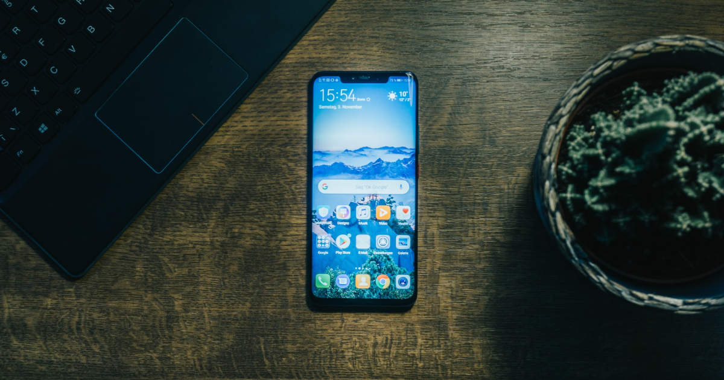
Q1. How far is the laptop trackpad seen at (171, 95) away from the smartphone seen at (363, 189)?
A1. Approximately 14.1 centimeters

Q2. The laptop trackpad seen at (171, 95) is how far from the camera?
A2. Approximately 31.8 centimeters

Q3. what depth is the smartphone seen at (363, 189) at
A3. Approximately 32.5 centimeters

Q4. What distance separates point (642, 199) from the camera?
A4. Approximately 23.3 centimeters

